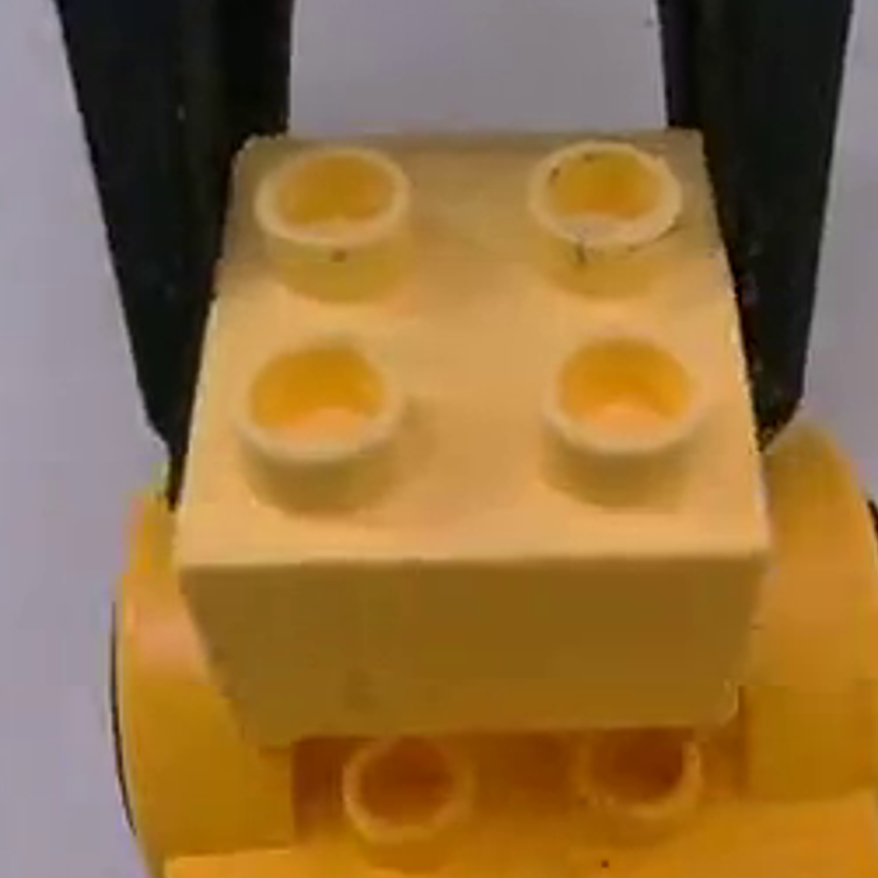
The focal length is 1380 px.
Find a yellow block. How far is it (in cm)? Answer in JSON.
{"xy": [473, 494], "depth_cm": 7.7}
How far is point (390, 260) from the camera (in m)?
0.084
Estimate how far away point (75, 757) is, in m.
0.125
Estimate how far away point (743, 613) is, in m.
0.079
